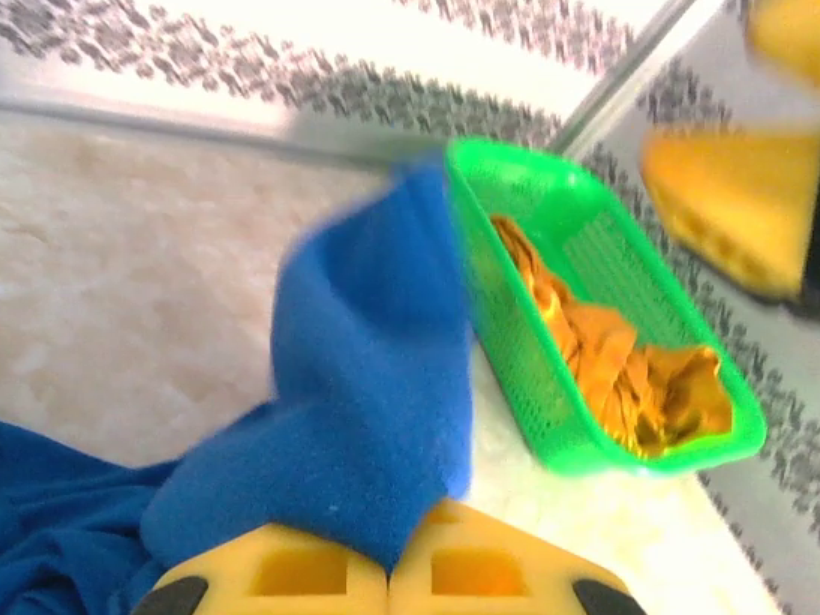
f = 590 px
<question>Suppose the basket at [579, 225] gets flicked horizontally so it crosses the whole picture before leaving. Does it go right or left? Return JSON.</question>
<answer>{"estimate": "left"}</answer>
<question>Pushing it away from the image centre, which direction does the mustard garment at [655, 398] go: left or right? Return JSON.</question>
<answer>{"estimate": "right"}</answer>
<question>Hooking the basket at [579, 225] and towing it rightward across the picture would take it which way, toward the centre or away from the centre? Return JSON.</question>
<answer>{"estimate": "away from the centre"}</answer>
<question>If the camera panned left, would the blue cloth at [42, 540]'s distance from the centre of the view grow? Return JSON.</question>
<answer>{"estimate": "no"}</answer>
